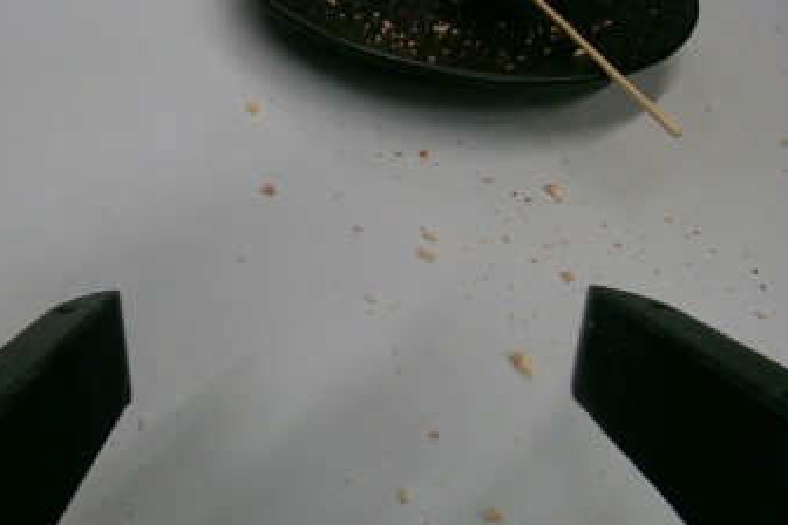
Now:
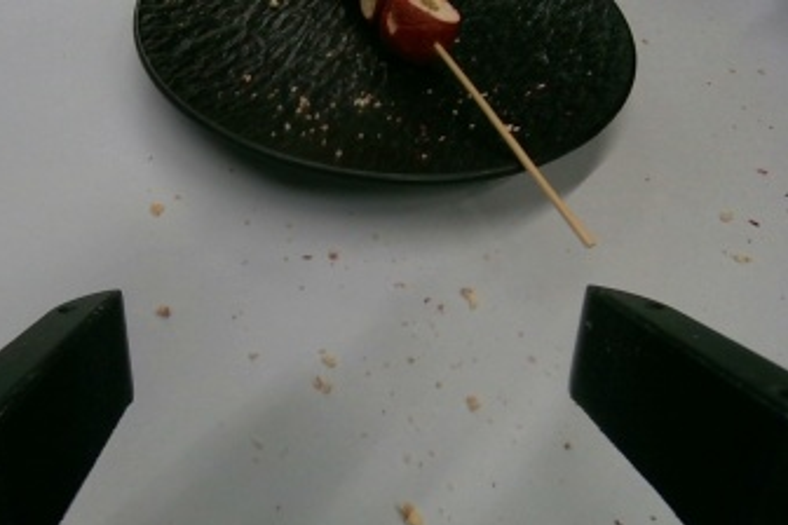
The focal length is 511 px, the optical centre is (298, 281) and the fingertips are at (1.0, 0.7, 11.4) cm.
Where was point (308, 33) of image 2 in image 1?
out of view
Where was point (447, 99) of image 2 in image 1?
[519, 33]
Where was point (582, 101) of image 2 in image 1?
[650, 32]
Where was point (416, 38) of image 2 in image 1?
out of view
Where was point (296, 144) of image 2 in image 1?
[390, 49]
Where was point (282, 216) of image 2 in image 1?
[371, 121]
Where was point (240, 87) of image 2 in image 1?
[328, 8]
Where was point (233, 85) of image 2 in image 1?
[322, 6]
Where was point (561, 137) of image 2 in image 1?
[636, 56]
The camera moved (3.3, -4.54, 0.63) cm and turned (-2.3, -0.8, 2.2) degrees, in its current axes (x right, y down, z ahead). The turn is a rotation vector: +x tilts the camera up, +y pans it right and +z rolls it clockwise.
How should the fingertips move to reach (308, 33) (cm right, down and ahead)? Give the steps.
In image 1: out of view, so can't triangulate
Depth ≈ 22.5 cm
Right of the camera = (x − centre x) × depth / focal length = (308 − 298) × 22.5 / 511 = 0.4 cm
Down from the camera = (y − centre y) × depth / focal length = (33 − 281) × 22.5 / 511 = -10.9 cm
From the fingertips = (right, down, depth) − fingertips = (0.4, -10.9, 22.5) − (1.0, 0.7, 11.4) = (-0.6, -11.6, 11.1) cm
Between the fingers? no
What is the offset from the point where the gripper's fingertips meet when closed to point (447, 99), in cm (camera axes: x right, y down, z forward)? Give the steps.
In image 1: (519, 33)
Lens distortion: small
Corrected for the turn = (519, 33) rotated by (2.3, 0.8, -2.2) degrees = (522, -3)
Parallax in y = -3 − 99 = -102 px
Pixels from centre = -3 − 281 = -284 px
Depth = (focal length × move down − pixels from centre × move ahead) / parallax = (511 × (-4.54) − (-284) × 0.63) / (-102) = (-2319.94 − (-178.92)) / (-102) = -2141.02 / (-102) = 21.0 cm
Right of the camera = (x − centre x) × depth / focal length = (447 − 298) × 21.0 / 511 = 6.1 cm
Down from the camera = (y − centre y) × depth / focal length = (99 − 281) × 21.0 / 511 = -7.5 cm
From the fingertips = (right, down, depth) − fingertips = (6.1, -7.5, 21.0) − (1.0, 0.7, 11.4) = (5.1, -8.2, 9.6) cm
Between the fingers? no
